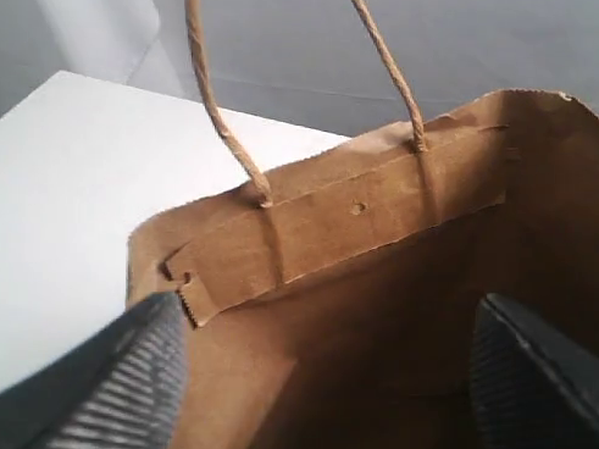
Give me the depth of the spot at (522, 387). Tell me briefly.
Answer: Maybe 3.7 inches.
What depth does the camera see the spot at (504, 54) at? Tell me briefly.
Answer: 28.7 inches or so.
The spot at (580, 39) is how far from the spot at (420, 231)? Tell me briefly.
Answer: ~20.8 inches
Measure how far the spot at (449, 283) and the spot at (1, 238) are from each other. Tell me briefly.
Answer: They're about 18.8 inches apart.
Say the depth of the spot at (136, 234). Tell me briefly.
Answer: It's 8.4 inches away.
